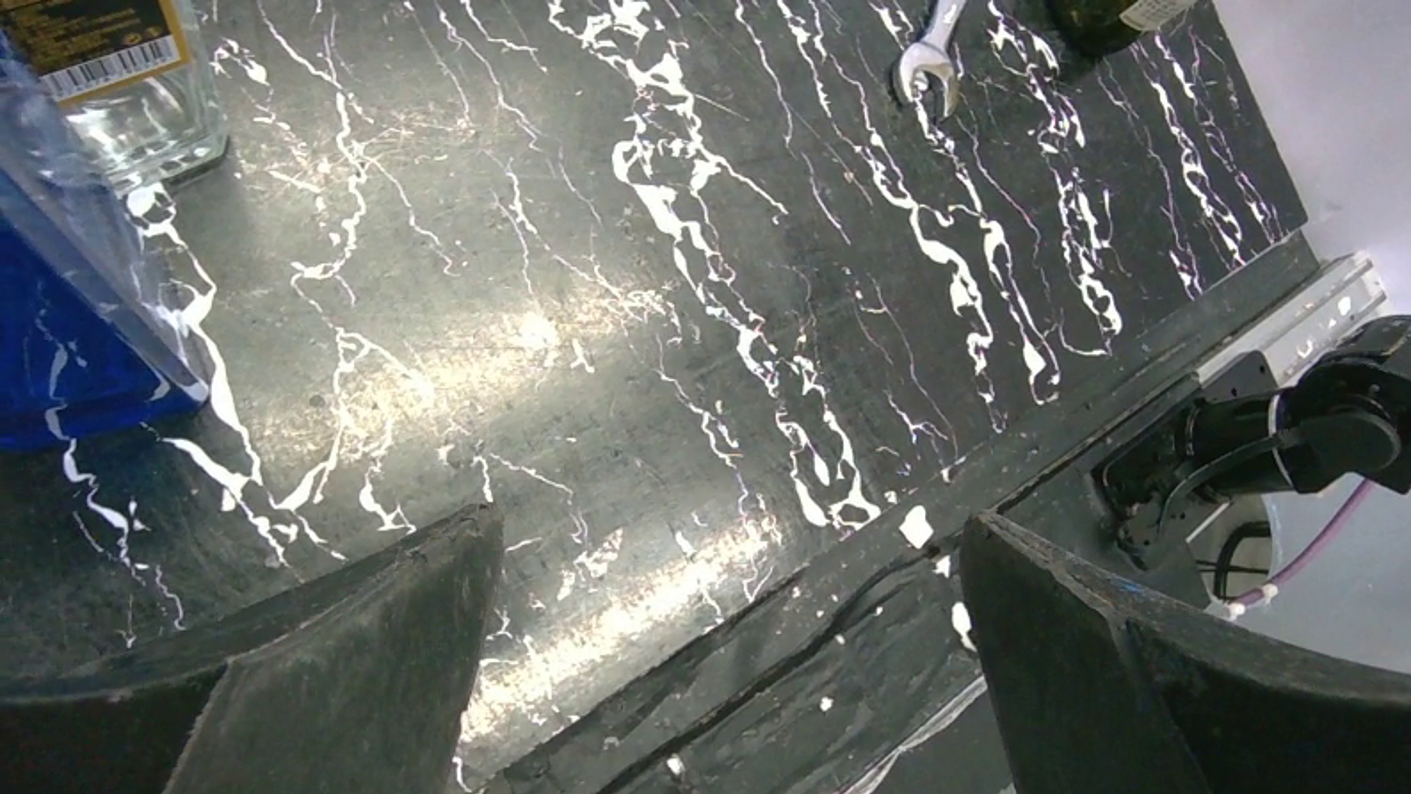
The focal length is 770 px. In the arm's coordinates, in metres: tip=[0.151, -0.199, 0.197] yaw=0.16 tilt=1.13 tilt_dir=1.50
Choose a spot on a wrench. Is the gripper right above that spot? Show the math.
Wrench: at (924, 57)
Going straight down, the gripper lands at: (532, 560)
Gap right in the picture ≈ 0.202 m
Gap up in the picture ≈ 0.289 m
Picture right, in the arm's axes = (cos(yaw), sin(yaw)) = (cos(0.16), sin(0.16)) = (0.987, 0.159)
Picture up, in the arm's axes = (-sin(yaw), cos(yaw)) = (-0.159, 0.987)
Move = gap right × picture right + gap up × picture up = 0.202 × (0.987, 0.159) + 0.289 × (-0.159, 0.987) = (0.153, 0.317) m
Target = tip + move = (0.151, -0.199) + (0.153, 0.317) = (0.304, 0.118) m
Distance to move = √(0.153² + 0.317²) = 0.352 m
Lined up (within 0.02 m)? 0.352 ≥ 0.02, so no
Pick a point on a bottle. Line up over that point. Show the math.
Bottle: at (118, 57)
Going straight down, the gripper lands at: (532, 560)
Gap right in the picture ≈ -0.138 m
Gap up in the picture ≈ 0.132 m
Picture right, in the arm's axes = (cos(yaw), sin(yaw)) = (cos(0.16), sin(0.16)) = (0.987, 0.159)
Picture up, in the arm's axes = (-sin(yaw), cos(yaw)) = (-0.159, 0.987)
Move = gap right × picture right + gap up × picture up = -0.138 × (0.987, 0.159) + 0.132 × (-0.159, 0.987) = (-0.157, 0.108) m
Target = tip + move = (0.151, -0.199) + (-0.157, 0.108) = (-0.006, -0.091) m
Distance to move = √((-0.157)² + 0.108²) = 0.191 m
Lined up before the move (within 0.02 m)? 0.191 ≥ 0.02, so no
